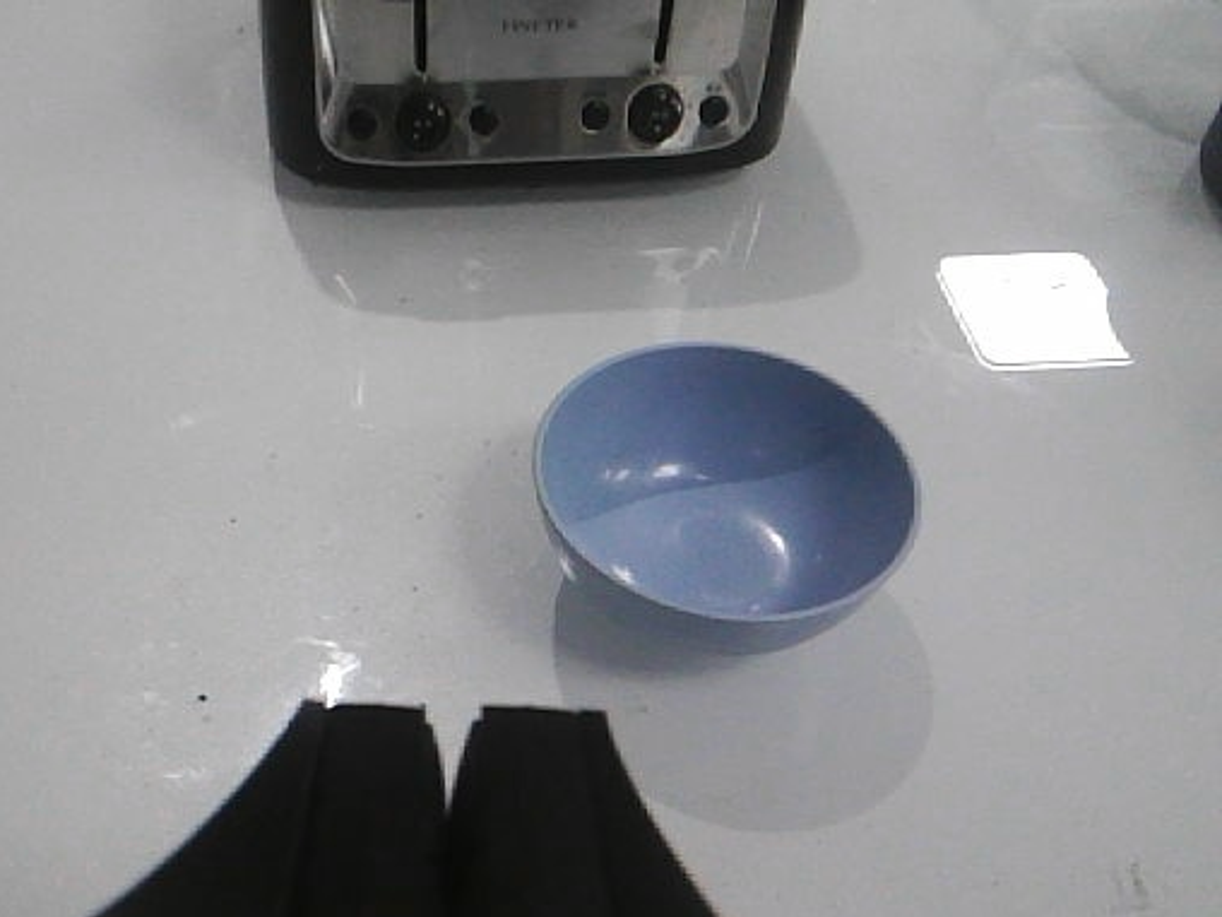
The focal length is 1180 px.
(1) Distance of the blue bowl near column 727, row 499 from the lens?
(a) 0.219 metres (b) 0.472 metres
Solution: b
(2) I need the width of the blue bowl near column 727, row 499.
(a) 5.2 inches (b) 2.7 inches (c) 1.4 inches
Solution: a
